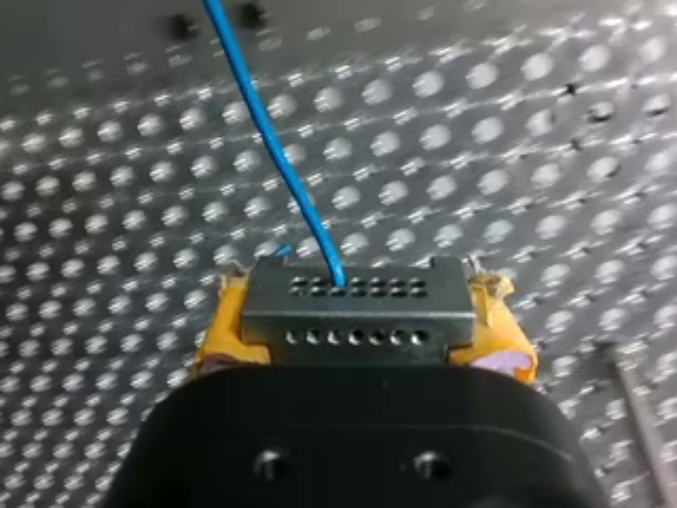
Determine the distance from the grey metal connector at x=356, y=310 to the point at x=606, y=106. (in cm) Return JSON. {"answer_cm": 16.1}
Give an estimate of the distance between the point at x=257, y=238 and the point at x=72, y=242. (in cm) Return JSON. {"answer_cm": 9.3}
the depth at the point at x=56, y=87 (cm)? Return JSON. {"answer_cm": 28.2}
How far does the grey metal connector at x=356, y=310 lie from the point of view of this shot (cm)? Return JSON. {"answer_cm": 11.6}
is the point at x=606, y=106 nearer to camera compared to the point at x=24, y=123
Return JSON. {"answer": true}
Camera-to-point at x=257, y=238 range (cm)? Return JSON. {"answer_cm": 28.0}
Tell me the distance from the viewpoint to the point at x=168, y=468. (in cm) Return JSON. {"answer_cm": 7.5}
